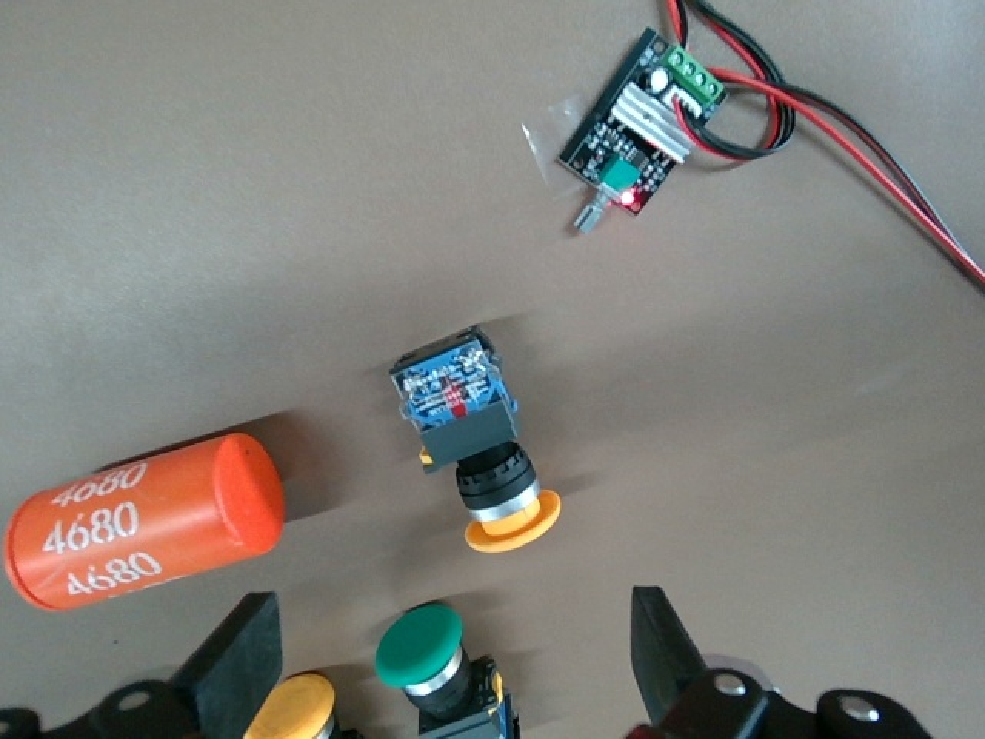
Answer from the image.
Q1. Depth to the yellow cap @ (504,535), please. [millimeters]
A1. 220 mm from the camera.

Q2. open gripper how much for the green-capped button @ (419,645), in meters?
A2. That'd be about 0.038 m.

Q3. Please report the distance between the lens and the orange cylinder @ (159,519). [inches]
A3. Somewhere near 8.0 in.

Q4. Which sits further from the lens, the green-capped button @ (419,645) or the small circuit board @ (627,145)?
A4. The green-capped button is more distant.

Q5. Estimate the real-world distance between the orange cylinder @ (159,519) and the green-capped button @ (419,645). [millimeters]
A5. Just about 110 mm.

